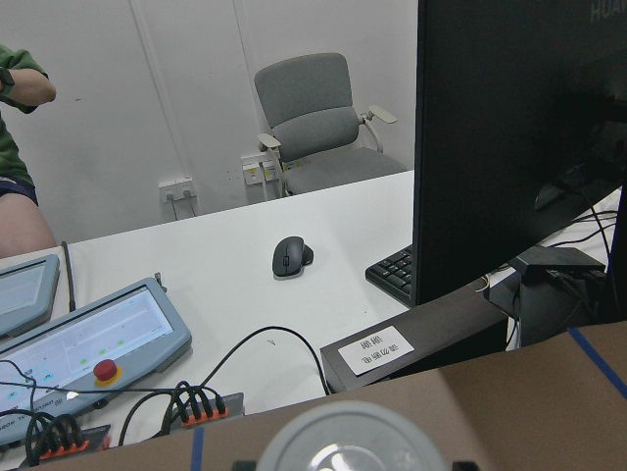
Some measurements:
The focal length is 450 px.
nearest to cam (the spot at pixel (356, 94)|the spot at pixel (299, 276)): the spot at pixel (299, 276)
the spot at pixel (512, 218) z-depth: 0.5 m
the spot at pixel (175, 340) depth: 0.7 m
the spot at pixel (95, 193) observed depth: 2.3 m
